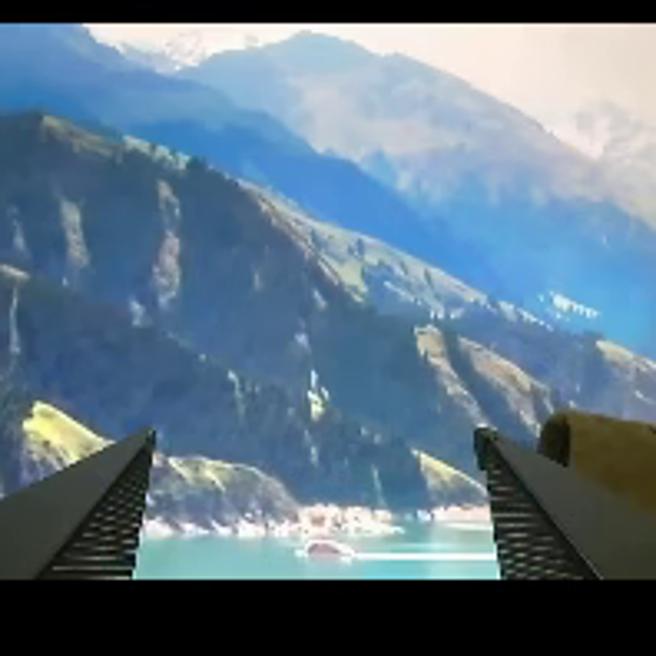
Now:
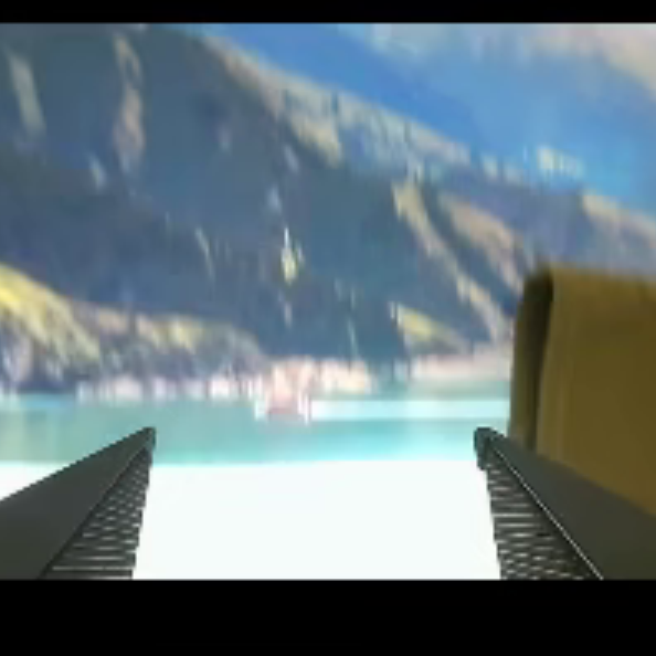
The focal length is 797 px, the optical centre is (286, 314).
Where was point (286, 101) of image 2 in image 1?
[314, 241]
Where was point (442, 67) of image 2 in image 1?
[461, 213]
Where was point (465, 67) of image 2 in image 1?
[483, 213]
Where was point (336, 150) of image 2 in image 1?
[361, 293]
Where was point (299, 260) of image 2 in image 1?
[326, 399]
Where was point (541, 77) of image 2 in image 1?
[555, 224]
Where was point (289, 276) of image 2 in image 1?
[316, 416]
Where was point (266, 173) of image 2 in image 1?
[295, 314]
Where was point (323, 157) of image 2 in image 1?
[349, 299]
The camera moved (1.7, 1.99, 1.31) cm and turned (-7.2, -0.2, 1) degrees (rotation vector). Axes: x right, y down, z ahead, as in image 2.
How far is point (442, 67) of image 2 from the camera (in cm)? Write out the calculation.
Same point in image 1: (461, 213)
Lens distortion: small
Corrected for the turn = (461, 213) rotated by (7.2, 0.2, -1) degrees = (466, 106)
Disparity in y = 106 − 67 = 39 px
Pixels from centre = 106 − 314 = -208 px
Depth = (focal length × move down − pixels from centre × move ahead) ÷ disparity = (797 × 1.99 − (-208) × 1.31) ÷ 39 = (1586.03 − (-272.48)) ÷ 39 = 1858.51 ÷ 39 = 47.7 cm
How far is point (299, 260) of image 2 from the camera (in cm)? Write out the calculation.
Same point in image 1: (326, 399)
Lens distortion: small
Corrected for the turn = (326, 399) rotated by (7.2, 0.2, -1) degrees = (329, 298)
Disparity in y = 298 − 260 = 38 px
Pixels from centre = 298 − 314 = -16 px
Depth = (focal length × move down − pixels from centre × move ahead) ÷ disparity = (797 × 1.99 − (-16) × 1.31) ÷ 38 = (1586.03 − (-20.96)) ÷ 38 = 1606.99 ÷ 38 = 42.3 cm
